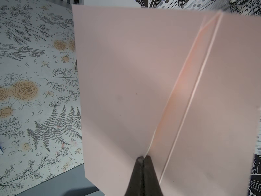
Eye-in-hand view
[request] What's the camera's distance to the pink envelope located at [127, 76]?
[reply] Somewhere near 8.0 cm.
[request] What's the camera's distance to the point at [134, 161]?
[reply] Somewhere near 8.2 cm.
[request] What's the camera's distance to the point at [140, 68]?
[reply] Somewhere near 7.2 cm.
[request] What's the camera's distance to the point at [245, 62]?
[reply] Somewhere near 4.5 cm.
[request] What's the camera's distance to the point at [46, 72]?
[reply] Somewhere near 31.4 cm.
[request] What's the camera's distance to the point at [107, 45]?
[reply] Somewhere near 8.4 cm.
